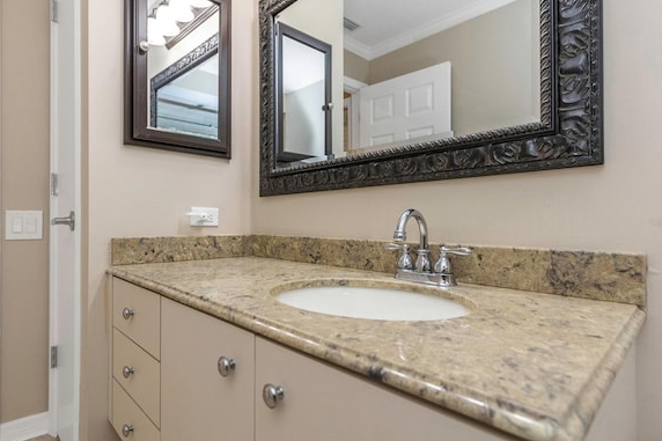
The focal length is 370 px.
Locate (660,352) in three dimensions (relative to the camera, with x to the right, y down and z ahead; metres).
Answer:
(0.61, 0.25, 0.70)

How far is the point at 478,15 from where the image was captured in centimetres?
95

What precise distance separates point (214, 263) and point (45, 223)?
0.98m

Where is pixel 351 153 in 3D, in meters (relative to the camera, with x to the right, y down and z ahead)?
(0.07, -0.22, 1.22)

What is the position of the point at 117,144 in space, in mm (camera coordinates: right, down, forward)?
(-745, -266, 1249)

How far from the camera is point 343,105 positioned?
1.26 metres

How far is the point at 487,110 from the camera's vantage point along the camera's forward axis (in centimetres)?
92

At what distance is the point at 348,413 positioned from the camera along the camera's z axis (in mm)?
445

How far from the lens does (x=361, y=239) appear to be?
119 centimetres

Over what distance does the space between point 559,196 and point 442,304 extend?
0.35 m

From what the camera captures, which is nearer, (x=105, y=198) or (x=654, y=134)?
(x=654, y=134)

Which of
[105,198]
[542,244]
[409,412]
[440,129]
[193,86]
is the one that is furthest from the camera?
[193,86]

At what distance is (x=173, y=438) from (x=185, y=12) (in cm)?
146

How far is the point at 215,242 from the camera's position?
1480mm

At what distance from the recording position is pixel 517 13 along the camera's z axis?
0.88 meters

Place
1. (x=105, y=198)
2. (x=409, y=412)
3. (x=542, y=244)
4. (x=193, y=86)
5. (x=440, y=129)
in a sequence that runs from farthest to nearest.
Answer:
(x=193, y=86) > (x=105, y=198) > (x=440, y=129) > (x=542, y=244) > (x=409, y=412)

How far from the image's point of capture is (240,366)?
62 centimetres

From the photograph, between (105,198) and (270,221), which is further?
(270,221)

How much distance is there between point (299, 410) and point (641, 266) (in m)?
0.68

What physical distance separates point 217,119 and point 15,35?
1.03m

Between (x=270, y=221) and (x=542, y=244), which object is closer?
(x=542, y=244)

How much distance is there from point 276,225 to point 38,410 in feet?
4.63

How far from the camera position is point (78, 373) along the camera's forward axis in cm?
124
